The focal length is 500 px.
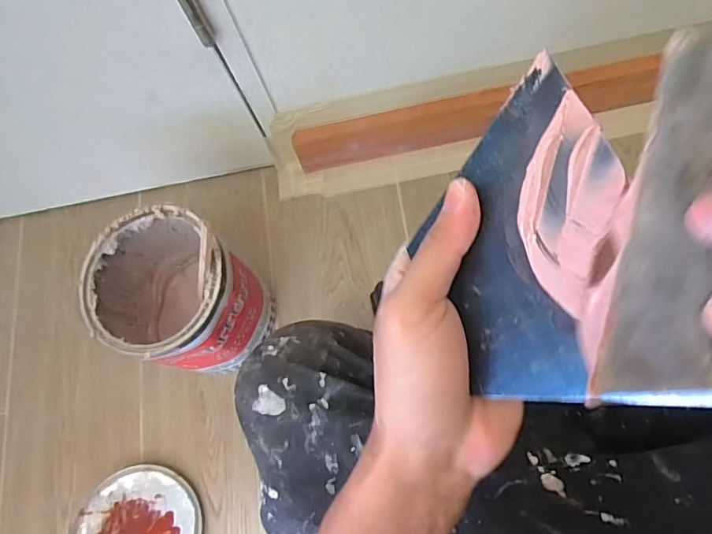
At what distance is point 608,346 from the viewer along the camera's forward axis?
141 millimetres

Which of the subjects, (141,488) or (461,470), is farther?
(141,488)

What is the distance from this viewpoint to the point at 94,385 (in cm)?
66.3

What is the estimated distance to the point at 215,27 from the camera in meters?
0.49

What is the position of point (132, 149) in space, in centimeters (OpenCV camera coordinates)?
(-31.9, -16.8, 71.0)

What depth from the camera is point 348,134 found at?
2.268ft

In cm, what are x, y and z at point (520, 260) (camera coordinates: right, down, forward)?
(6.8, -0.3, 20.7)

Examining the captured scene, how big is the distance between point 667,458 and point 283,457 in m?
0.31

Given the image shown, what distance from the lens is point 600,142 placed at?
0.615 feet

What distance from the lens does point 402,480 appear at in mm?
219

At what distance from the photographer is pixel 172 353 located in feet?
1.60

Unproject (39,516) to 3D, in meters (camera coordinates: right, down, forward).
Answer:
(-0.383, 0.302, 0.603)

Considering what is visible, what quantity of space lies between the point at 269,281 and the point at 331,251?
0.316ft

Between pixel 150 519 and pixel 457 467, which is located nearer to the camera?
pixel 457 467

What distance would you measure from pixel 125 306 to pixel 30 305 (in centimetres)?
20.4

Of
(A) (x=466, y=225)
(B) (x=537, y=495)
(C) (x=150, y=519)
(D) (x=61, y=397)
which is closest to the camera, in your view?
(A) (x=466, y=225)

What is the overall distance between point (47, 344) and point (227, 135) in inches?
14.79

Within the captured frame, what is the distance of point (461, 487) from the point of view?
22.8 centimetres

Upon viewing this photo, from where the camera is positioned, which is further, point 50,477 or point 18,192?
point 18,192

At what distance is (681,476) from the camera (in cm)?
38.8

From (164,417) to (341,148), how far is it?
435 millimetres

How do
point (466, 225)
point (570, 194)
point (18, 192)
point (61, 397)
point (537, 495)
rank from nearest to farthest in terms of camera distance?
point (570, 194), point (466, 225), point (537, 495), point (61, 397), point (18, 192)
